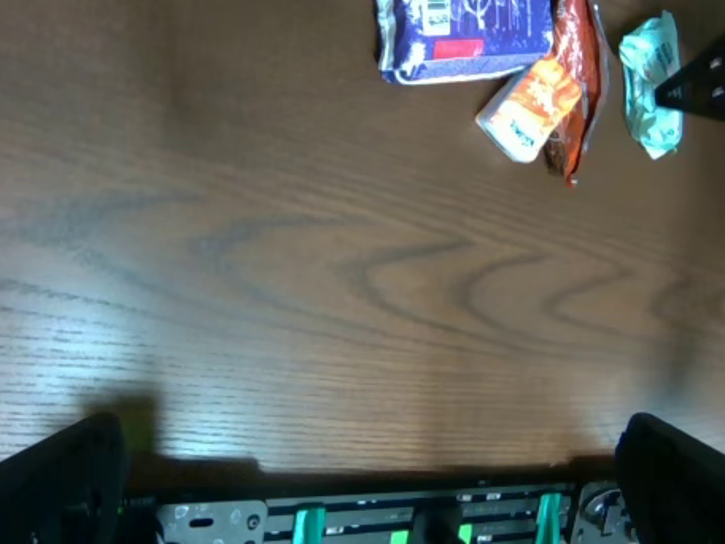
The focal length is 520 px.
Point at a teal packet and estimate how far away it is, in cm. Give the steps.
Location: (649, 51)
Edge pixels: (647, 22), (656, 157)
Size in the image = √((656 - 647)² + (157 - 22)²) = 135 px
Real size ≈ 12.3 cm
Depth = focal length · real size / size in the image = 520 · 12.3 / 135 = 47.4 cm
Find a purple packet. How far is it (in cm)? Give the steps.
Location: (466, 19)
Edge pixels: (380, 27), (552, 27)
Size in the image = 552 - 380 = 172 px
Real size ≈ 12.5 cm
Depth = focal length · real size / size in the image = 520 · 12.5 / 172 = 37.8 cm
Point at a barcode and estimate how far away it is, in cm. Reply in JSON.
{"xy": [438, 2], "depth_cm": 33.8}
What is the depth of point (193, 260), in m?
0.348
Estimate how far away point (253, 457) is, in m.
0.383
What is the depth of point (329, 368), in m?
0.399
